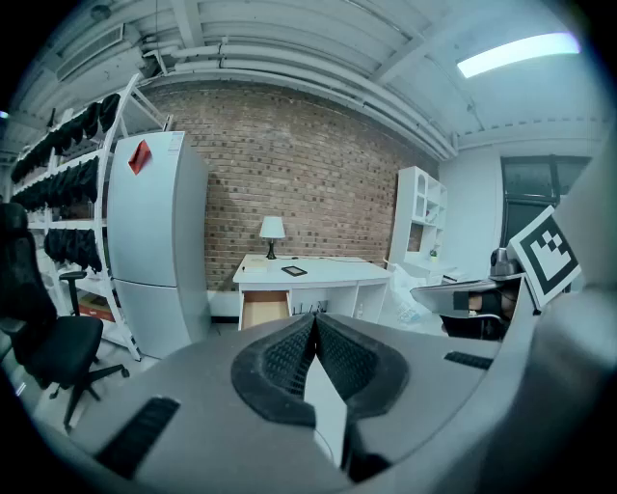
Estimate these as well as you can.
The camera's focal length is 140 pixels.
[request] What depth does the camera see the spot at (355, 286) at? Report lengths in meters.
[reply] Approximately 1.07 m
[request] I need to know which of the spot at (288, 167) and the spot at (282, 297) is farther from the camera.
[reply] The spot at (288, 167)
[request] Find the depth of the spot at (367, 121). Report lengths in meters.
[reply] Approximately 1.44 m
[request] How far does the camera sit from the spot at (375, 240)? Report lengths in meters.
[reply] Approximately 1.78 m
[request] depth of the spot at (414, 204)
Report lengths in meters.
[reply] Approximately 1.49 m
